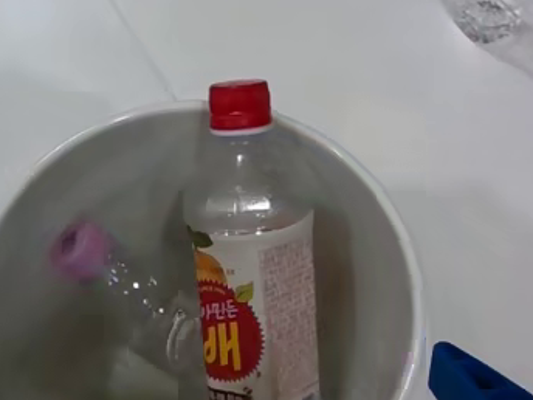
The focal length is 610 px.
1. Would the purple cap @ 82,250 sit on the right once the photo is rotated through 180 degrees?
yes
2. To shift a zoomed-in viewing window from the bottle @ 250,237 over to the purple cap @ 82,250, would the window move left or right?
left
